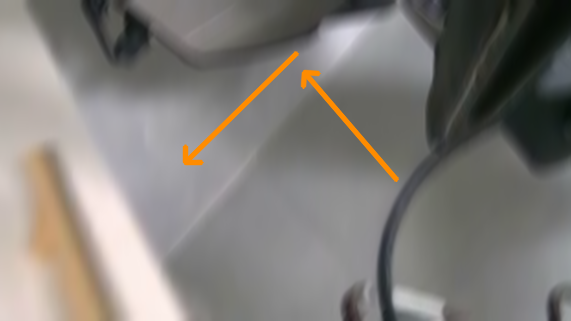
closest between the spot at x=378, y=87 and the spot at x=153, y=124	spot at x=153, y=124
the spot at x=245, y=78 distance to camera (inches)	37.4
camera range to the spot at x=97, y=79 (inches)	31.7
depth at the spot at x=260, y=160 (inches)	41.1
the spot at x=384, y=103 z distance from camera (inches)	41.0
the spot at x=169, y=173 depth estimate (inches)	36.5
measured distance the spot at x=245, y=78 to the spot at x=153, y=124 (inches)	6.6
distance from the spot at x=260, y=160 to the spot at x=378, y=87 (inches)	9.8
